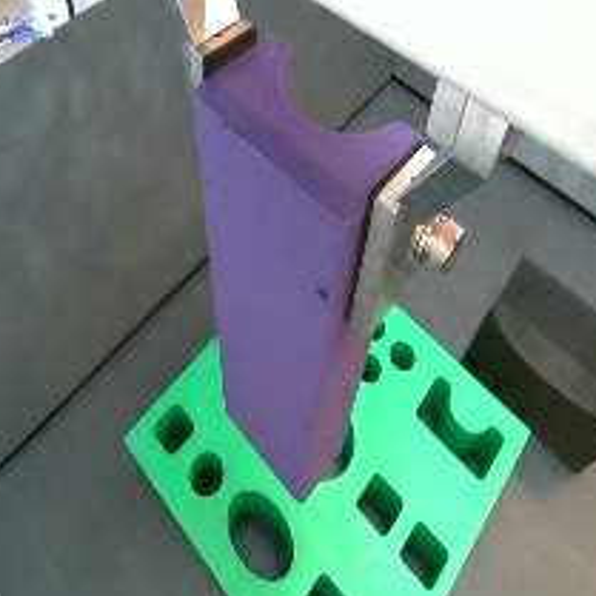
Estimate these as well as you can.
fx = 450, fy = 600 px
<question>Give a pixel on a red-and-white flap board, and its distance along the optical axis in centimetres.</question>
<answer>I don't see any red-and-white flap board in this image.</answer>
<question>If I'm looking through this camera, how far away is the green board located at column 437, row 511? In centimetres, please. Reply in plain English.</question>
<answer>Around 32.2 centimetres.</answer>
